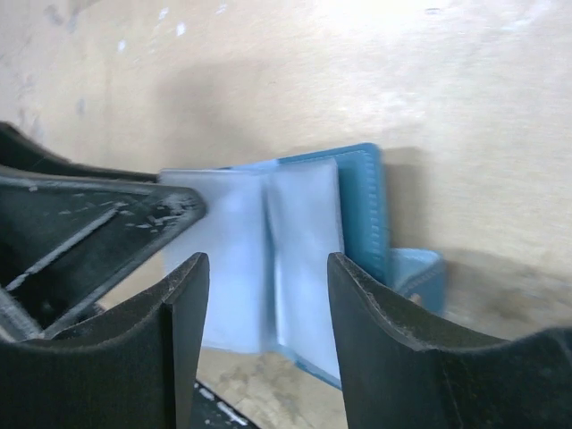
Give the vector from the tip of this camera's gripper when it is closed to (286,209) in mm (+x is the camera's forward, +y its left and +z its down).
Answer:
(30, -7, -20)

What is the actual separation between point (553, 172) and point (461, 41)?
0.179 feet

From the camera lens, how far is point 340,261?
0.434ft

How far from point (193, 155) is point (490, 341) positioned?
204mm

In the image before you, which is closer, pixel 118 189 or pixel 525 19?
pixel 525 19

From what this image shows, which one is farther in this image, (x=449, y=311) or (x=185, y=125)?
(x=185, y=125)

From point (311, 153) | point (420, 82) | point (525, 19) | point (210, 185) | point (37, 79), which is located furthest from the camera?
point (37, 79)

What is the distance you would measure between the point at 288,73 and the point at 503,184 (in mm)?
107

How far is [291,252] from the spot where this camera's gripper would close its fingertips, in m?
0.032

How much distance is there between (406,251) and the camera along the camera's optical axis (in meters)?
0.153

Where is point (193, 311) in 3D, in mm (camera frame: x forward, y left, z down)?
(111, 27, 28)

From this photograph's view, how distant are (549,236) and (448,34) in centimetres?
7.8

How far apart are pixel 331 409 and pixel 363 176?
12.4 centimetres

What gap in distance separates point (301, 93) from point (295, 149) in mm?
26

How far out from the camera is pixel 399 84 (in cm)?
15.5

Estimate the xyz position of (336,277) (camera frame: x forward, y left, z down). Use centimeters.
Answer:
(12.5, -1.6, 2.0)

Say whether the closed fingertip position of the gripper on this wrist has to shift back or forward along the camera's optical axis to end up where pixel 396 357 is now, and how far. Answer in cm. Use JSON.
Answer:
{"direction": "back", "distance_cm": 8.3}

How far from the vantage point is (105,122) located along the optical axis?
30.6cm

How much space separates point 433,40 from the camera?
14.5 centimetres

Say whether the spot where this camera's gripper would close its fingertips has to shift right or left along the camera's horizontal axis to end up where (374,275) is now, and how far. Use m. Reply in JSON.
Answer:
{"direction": "right", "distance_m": 0.039}

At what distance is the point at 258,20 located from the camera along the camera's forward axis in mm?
196

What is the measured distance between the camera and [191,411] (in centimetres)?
27.1

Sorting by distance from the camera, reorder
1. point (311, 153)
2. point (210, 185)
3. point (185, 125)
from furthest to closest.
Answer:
1. point (185, 125)
2. point (210, 185)
3. point (311, 153)

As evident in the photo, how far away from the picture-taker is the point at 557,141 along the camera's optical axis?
12.5 cm

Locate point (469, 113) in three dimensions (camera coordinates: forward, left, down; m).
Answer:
(0.140, -0.065, -0.036)

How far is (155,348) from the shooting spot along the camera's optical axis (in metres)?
0.076

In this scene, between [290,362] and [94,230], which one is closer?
[94,230]
